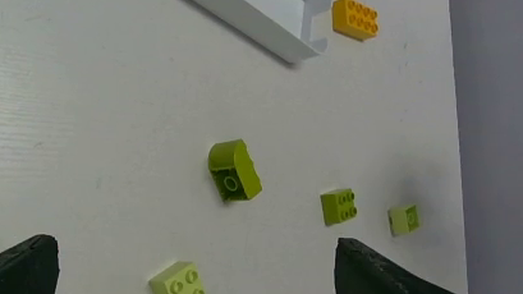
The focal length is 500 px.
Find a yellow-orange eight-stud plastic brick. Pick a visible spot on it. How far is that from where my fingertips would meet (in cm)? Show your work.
Where the fingertips would meet: at (193, 248), depth ≈ 14.9 cm
Yellow-orange eight-stud plastic brick: at (353, 19), depth ≈ 56.4 cm
Ahead = object depth - fingertip depth = 56.4 - 14.9 = 41.5 cm
Right of the fingertips ≈ 16.5 cm
Down from the fingertips ≈ -21.0 cm
Total distance = sqrt(ahead^2 + right^2 + down^2) = sqrt(41.5^2 + 16.5^2 + (-21.0)^2) = 49.4 cm
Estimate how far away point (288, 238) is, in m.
0.49
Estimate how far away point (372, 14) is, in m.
0.59
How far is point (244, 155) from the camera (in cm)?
41.0
